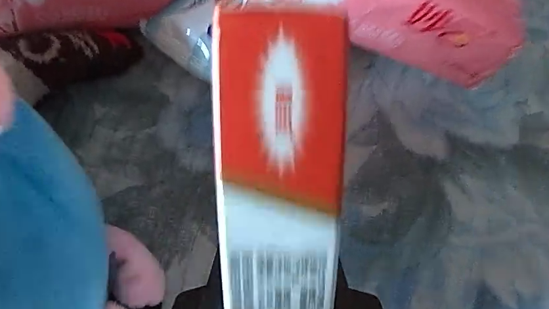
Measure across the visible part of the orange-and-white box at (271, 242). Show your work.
True size: about 2.2 cm
Endpoints: (219, 242), (338, 242)
Apparent size = 338 - 219 = 119 px
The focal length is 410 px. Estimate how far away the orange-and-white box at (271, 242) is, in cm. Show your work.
Depth = focal length * true size / apparent size = 410 * 2.2 / 119 = 7.6 cm
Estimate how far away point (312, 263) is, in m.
0.08
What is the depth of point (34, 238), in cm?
9.8
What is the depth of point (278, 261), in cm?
7.6
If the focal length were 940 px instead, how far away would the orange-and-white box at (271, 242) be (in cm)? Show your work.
Depth = focal length * true size / apparent size = 940 * 2.2 / 119 = 17.4 cm
